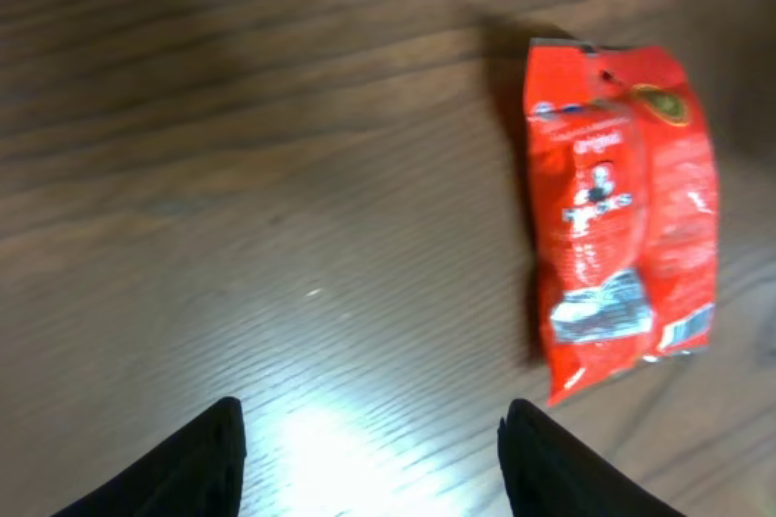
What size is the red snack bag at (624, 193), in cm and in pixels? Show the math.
Actual size ≈ 14.2 cm
Edges: (613, 50), (637, 361)
Size in pixels = √((637 - 613)² + (361 - 50)²) = 312 px
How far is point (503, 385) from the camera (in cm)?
23.6
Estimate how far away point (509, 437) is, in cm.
9.2
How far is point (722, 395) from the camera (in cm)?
27.5
